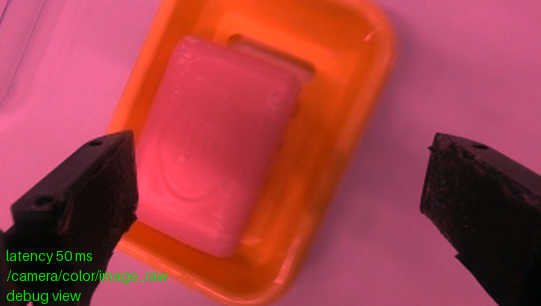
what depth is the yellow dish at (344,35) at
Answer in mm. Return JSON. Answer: {"estimate_mm": 147}
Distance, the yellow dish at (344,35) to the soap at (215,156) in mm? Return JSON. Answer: {"estimate_mm": 71}
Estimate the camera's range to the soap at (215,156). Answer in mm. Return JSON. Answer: {"estimate_mm": 133}
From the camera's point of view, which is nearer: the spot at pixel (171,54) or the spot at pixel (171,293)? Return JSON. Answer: {"estimate": "spot at pixel (171,54)"}
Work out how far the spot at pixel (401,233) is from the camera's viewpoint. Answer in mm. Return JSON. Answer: {"estimate_mm": 171}
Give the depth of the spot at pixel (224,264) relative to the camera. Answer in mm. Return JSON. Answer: {"estimate_mm": 151}
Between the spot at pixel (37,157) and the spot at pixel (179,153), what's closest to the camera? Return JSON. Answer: {"estimate": "spot at pixel (179,153)"}
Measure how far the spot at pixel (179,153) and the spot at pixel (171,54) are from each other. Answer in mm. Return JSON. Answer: {"estimate_mm": 45}
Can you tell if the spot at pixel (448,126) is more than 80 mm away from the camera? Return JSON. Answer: {"estimate": true}
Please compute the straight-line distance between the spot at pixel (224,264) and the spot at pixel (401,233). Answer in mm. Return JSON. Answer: {"estimate_mm": 81}
